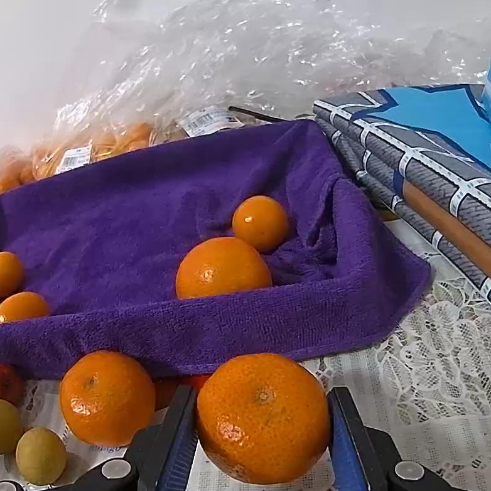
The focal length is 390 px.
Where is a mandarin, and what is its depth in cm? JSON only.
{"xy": [264, 417], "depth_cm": 9.9}
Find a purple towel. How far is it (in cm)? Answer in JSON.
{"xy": [130, 229], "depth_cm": 27.0}
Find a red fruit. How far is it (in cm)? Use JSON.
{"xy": [3, 381], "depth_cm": 16.6}
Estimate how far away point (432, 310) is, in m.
0.174
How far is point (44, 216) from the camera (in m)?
0.322
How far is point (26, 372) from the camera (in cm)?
17.8
